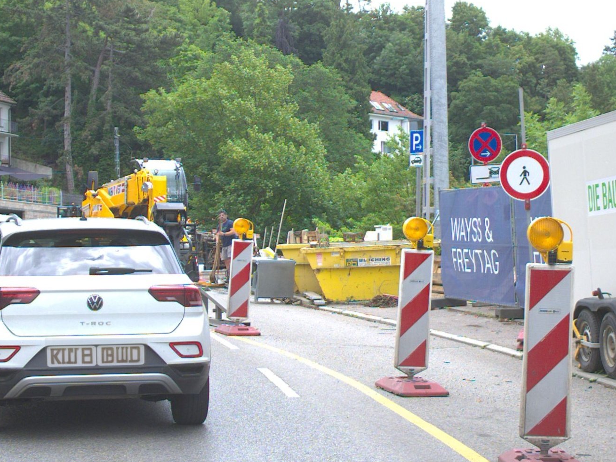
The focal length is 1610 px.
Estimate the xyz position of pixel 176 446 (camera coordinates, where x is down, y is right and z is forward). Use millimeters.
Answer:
(1473, -908, 11072)

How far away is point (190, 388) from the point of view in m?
11.0

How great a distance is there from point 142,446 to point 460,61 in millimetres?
23304

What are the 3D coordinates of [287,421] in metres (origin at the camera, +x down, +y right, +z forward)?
(1.45, -0.16, 12.41)

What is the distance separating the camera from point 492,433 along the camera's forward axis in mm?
11761

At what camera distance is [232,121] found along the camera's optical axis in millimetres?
73719

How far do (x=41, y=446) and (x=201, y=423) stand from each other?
1.12 m

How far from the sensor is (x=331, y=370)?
16.5 metres

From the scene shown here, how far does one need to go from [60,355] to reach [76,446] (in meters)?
0.83

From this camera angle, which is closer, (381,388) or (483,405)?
(483,405)

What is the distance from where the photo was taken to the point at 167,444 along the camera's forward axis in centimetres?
1122

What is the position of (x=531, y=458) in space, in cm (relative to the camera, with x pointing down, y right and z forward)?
(139, 137, 991)

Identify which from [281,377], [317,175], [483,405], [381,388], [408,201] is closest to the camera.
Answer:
[483,405]

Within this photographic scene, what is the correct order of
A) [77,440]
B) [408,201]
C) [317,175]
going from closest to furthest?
[77,440] < [408,201] < [317,175]

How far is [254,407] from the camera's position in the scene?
1344 cm

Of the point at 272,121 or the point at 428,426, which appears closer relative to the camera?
the point at 428,426

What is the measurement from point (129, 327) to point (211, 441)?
1.15m

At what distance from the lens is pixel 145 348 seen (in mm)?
10765

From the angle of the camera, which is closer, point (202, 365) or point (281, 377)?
point (202, 365)

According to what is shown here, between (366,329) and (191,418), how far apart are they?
11.6 m

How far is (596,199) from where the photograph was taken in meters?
16.3

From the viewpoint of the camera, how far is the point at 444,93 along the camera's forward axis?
1318 inches

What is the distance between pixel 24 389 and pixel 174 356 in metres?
1.02
